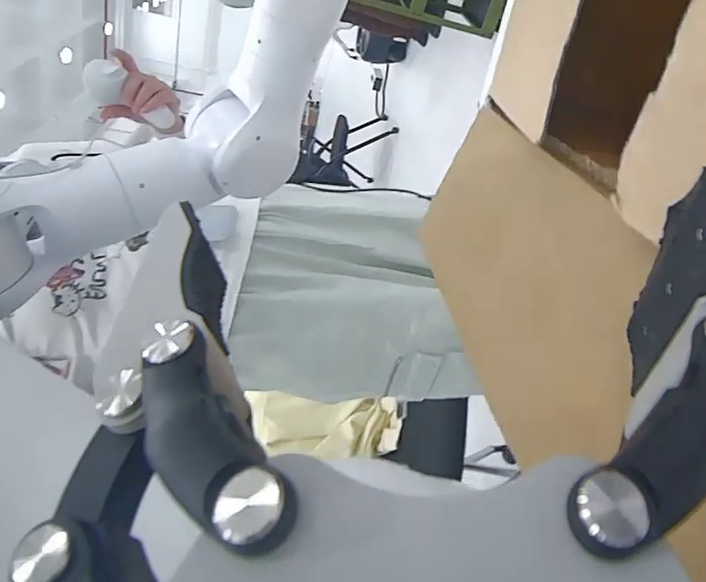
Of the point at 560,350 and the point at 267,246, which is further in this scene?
the point at 267,246

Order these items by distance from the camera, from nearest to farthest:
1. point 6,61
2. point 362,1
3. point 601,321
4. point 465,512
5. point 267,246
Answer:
point 465,512 → point 601,321 → point 267,246 → point 362,1 → point 6,61

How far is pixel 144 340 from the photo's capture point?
0.310 ft

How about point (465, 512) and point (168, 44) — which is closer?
point (465, 512)

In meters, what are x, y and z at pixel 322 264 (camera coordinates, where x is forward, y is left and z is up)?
(0.731, 0.050, 0.039)

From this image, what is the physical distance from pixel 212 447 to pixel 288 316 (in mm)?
643

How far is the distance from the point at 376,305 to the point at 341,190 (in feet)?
0.637

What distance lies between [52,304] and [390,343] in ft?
1.430

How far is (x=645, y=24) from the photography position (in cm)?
29.2

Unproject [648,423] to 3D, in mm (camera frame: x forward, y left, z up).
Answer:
(69, -42, -20)

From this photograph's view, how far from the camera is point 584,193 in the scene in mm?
218

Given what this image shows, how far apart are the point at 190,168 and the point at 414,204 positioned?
1.232 ft

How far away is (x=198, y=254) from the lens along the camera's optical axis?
11.0 centimetres

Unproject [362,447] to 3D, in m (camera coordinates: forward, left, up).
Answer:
(1.306, -0.021, -0.377)

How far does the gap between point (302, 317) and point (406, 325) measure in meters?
0.151

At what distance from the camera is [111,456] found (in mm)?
87

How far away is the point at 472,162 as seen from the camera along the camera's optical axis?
1.101ft

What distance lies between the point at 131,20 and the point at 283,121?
6.433 metres

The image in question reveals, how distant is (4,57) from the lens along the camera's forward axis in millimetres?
4616

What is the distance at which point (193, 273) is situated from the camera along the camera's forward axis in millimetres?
106

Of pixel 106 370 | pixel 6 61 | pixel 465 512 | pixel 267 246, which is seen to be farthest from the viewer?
pixel 6 61

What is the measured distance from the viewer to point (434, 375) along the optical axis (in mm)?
792

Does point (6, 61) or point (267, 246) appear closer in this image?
point (267, 246)
